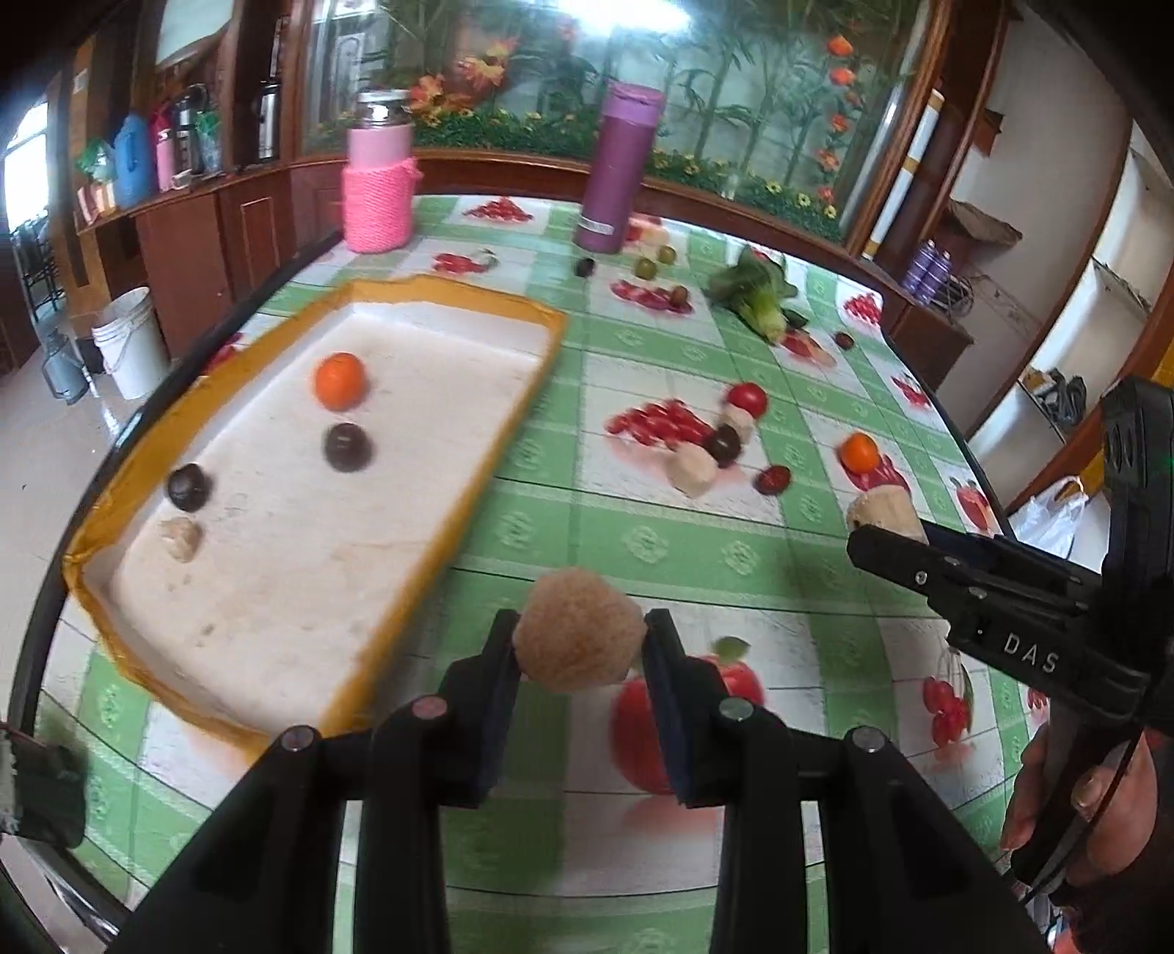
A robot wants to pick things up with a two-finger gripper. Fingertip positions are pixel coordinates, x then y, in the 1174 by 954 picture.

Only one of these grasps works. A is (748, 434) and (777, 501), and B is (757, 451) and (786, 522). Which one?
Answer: B

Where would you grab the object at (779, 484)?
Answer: [[764, 464], [779, 507]]

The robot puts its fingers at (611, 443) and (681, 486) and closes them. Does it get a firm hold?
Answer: No

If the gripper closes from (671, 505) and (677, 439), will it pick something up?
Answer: Yes

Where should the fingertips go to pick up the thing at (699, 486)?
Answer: [[654, 454], [723, 495]]

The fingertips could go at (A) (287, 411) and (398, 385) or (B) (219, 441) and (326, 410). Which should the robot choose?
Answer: A

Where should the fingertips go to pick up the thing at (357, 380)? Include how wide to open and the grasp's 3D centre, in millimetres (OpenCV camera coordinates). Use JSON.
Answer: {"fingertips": [[307, 430], [367, 362]], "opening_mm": 71, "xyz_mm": [-150, -70, 246]}

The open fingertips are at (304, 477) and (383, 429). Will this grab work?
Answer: Yes

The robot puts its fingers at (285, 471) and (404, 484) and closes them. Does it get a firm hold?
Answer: No

